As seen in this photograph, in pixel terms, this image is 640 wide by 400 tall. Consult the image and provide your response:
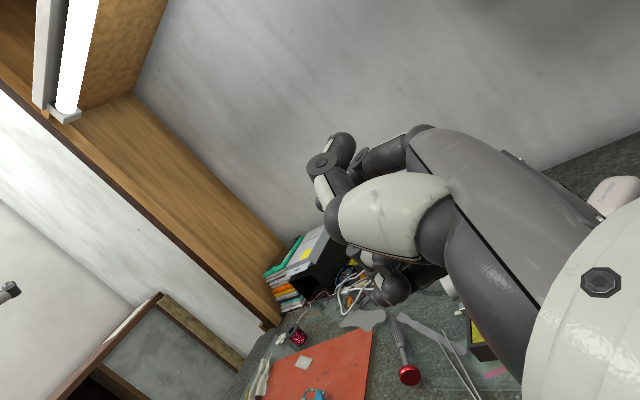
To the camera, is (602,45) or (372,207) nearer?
(372,207)

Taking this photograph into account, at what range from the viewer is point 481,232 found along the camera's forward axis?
0.062 metres

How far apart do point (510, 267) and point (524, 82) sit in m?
0.454

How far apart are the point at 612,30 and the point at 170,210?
74.0 centimetres

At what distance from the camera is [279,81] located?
54.0cm

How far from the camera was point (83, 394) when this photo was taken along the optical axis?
1.374 m

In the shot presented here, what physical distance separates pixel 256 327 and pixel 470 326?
103.5cm

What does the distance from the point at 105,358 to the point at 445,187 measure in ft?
4.889

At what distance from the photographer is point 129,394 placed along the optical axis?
122.1 cm

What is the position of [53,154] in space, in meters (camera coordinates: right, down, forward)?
(-0.876, -0.150, 1.010)

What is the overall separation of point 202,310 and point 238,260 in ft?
2.474

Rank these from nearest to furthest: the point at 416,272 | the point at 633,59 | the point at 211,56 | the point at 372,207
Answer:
the point at 372,207
the point at 416,272
the point at 633,59
the point at 211,56

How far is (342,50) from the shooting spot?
46.9 cm

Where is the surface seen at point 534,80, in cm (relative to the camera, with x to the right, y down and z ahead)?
(27.9, -15.5, 39.9)

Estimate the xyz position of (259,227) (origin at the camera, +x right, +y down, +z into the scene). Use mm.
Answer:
(-153, 69, 775)

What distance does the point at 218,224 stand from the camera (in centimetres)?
70.4

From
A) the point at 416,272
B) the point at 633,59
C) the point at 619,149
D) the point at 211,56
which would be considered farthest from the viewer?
the point at 211,56

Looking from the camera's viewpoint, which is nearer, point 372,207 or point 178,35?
point 372,207

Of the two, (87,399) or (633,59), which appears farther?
(87,399)

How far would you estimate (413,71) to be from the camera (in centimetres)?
44.8

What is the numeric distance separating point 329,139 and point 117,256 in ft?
4.878

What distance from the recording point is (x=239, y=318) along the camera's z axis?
3.945ft

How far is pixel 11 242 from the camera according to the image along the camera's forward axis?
1.430 metres
